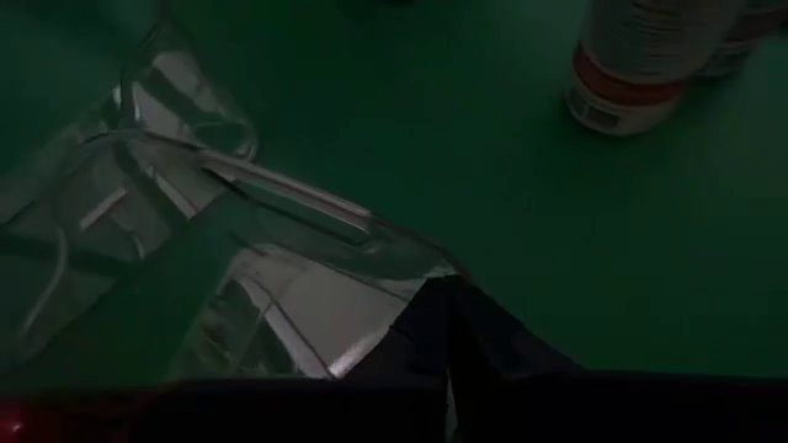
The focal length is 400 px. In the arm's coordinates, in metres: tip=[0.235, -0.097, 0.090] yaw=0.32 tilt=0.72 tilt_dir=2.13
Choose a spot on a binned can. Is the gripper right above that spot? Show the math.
Binned can: pixel (649, 41)
Where the gripper would land: (459, 324)
Offset right in the image ≈ 0.083 m
Offset up in the image ≈ 0.099 m
Image right, in the arm's axes = (cos(yaw), sin(yaw)) = (cos(0.32), sin(0.32)) = (0.949, 0.315)
Image up, in the arm's axes = (-sin(yaw), cos(yaw)) = (-0.315, 0.949)
Move = offset right × image right + offset up × image up = 0.083 × (0.949, 0.315) + 0.099 × (-0.315, 0.949) = (0.048, 0.120) m
Goal = tip + move = (0.235, -0.097) + (0.048, 0.120) = (0.283, 0.023) m
Length of the move = √(0.048² + 0.120²) = 0.129 m
Lined up (within 0.02 m)? 0.129 ≥ 0.02, so no
